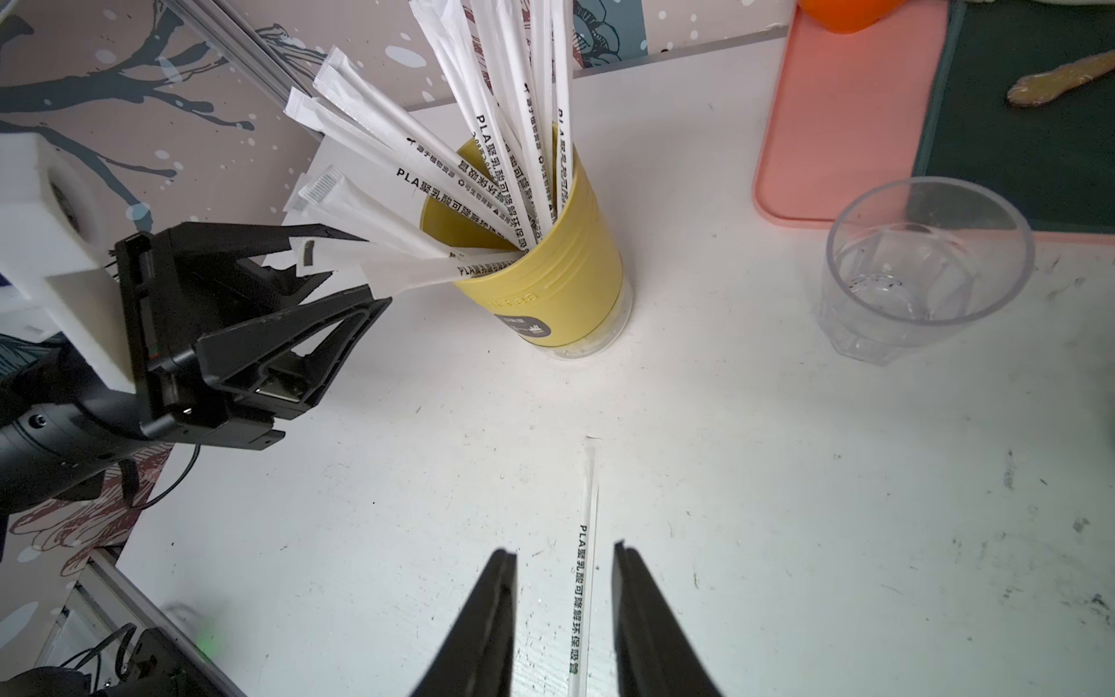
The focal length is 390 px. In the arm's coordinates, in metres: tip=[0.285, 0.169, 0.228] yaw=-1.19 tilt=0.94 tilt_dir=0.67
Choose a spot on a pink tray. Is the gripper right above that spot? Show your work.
Pink tray: pixel (845, 121)
Spot straight below the gripper: (674, 546)
Error right in the image ≈ 0.179 m
Error up in the image ≈ 0.310 m
Image right, in the arm's axes = (cos(yaw), sin(yaw)) = (cos(-1.19), sin(-1.19)) = (0.372, -0.928)
Image up, in the arm's axes = (-sin(yaw), cos(yaw)) = (0.928, 0.372)
Move = error right * image right + error up * image up = 0.179 * (0.372, -0.928) + 0.310 * (0.928, 0.372) = (0.354, -0.051) m
New position = tip + move = (0.285, 0.169) + (0.354, -0.051) = (0.639, 0.118) m
Length of the move = sqrt(0.354^2 + (-0.051)^2) = 0.358 m
Lined up (within 0.02 m)? 0.358 >= 0.02, so no
